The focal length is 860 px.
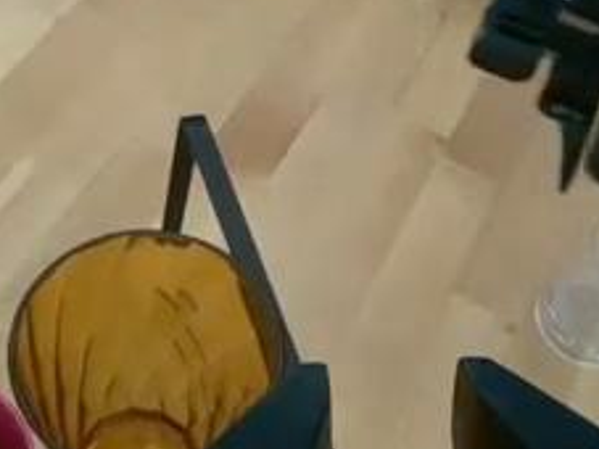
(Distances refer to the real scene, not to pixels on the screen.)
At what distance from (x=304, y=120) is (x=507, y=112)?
0.532 feet

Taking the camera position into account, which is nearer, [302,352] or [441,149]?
[302,352]

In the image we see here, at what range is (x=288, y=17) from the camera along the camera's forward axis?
660mm

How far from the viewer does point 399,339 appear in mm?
527

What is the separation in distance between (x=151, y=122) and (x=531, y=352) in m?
0.290

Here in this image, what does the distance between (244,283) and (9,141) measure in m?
0.298

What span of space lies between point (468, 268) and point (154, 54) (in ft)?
0.870

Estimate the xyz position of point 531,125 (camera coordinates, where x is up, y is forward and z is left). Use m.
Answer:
(0.075, 0.653, -0.176)

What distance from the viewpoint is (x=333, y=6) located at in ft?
2.216

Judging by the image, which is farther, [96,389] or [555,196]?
[555,196]

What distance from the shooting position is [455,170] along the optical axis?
612 mm

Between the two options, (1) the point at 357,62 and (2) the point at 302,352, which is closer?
(2) the point at 302,352

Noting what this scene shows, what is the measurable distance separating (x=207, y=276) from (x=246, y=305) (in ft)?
0.060

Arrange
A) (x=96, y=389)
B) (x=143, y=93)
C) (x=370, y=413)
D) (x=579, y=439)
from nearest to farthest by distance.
(x=579, y=439)
(x=96, y=389)
(x=370, y=413)
(x=143, y=93)

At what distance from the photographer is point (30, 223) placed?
515 millimetres

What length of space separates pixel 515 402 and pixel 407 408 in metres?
0.421

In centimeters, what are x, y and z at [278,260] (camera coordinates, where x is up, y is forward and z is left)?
(-2.3, 53.9, 1.3)

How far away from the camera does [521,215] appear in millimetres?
601

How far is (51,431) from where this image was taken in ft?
1.049

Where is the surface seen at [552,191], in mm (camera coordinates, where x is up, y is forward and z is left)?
(23, 620, -183)

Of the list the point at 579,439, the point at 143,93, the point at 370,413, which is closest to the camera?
the point at 579,439

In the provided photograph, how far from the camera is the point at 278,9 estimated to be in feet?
2.167

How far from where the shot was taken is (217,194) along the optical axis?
1.150 feet
